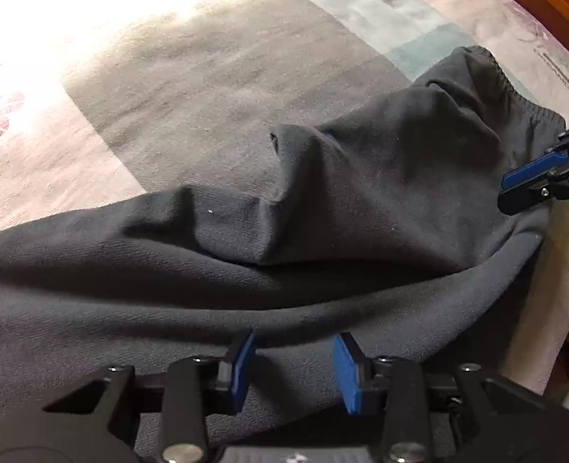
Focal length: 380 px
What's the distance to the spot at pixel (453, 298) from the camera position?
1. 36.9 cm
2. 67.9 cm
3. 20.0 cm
3
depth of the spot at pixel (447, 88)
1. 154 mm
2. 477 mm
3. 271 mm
3
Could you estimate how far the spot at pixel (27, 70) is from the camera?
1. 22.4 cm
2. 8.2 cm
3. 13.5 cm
1
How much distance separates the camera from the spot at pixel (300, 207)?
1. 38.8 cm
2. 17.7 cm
2
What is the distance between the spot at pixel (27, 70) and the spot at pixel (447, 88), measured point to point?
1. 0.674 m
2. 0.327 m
2
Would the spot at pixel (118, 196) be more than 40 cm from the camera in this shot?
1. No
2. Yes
1
